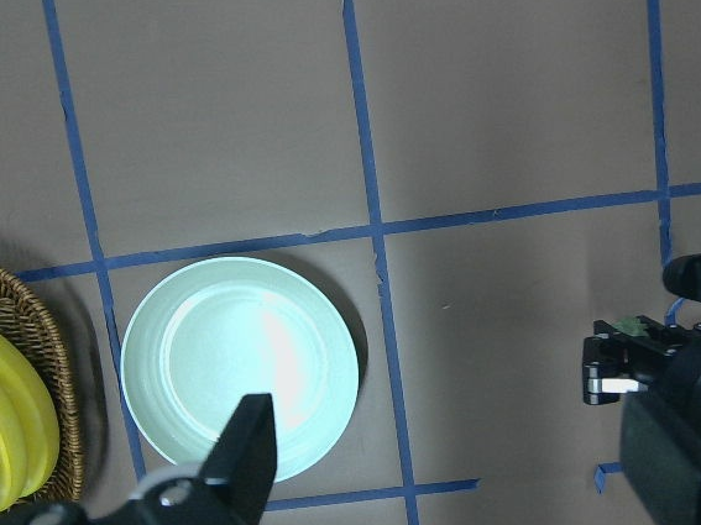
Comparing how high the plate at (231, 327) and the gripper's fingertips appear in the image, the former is higher.
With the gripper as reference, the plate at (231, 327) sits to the left.
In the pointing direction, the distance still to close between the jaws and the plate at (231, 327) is 32 centimeters.
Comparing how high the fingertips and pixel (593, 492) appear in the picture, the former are higher.
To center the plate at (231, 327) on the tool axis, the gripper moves 17 centimeters left and 8 centimeters down.
